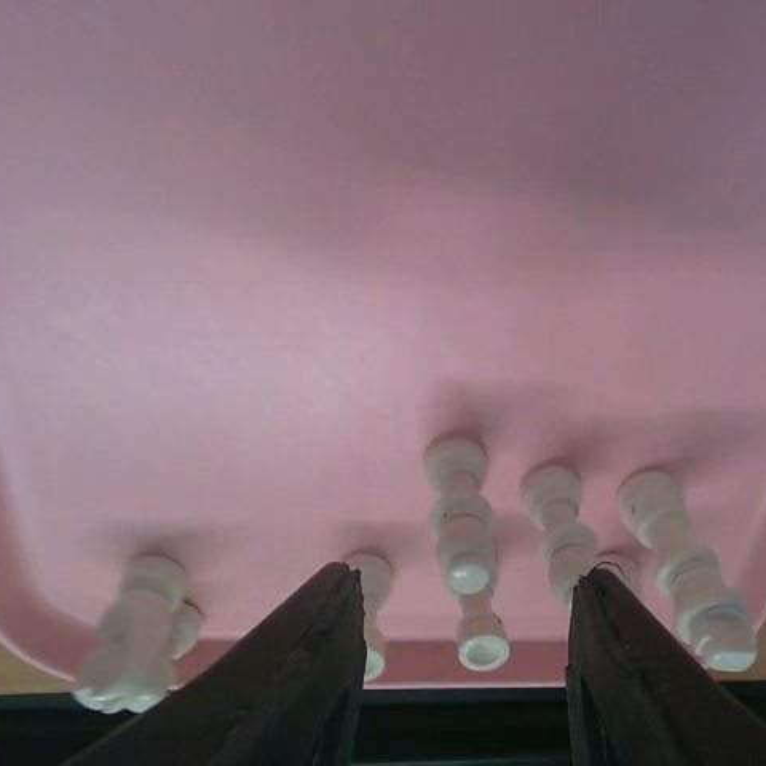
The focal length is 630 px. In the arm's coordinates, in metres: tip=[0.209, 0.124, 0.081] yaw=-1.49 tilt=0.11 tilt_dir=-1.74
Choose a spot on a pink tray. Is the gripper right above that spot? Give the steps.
Pink tray: at (283, 243)
Where the gripper would land: (446, 394)
Offset right in the picture ≈ -0.034 m
Offset up in the picture ≈ 0.040 m
Picture right, in the arm's axes = (cos(yaw), sin(yaw)) = (cos(-1.49), sin(-1.49)) = (0.081, -0.997)
Picture up, in the arm's axes = (-sin(yaw), cos(yaw)) = (0.997, 0.081)
Move = offset right × picture right + offset up × picture up = -0.034 × (0.081, -0.997) + 0.040 × (0.997, 0.081) = (0.037, 0.037) m
Target = tip + move = (0.209, 0.124) + (0.037, 0.037) = (0.246, 0.161) m
Length of the move = √(0.037² + 0.037²) = 0.052 m
Lined up (within 0.02 m)? 0.052 ≥ 0.02, so no
